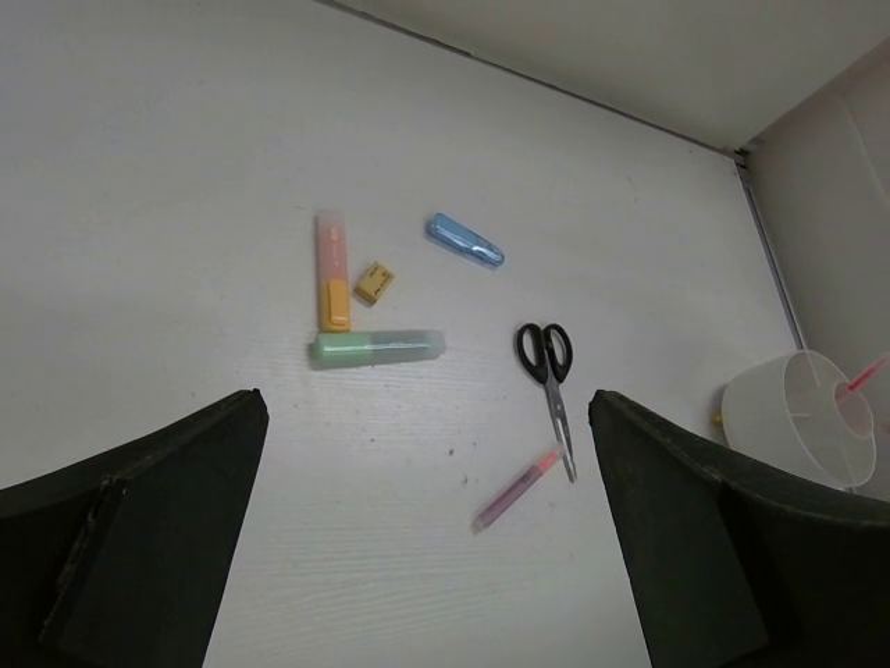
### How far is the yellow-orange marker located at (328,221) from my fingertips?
36.9 cm

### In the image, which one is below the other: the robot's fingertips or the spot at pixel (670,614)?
the spot at pixel (670,614)

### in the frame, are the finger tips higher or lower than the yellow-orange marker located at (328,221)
lower

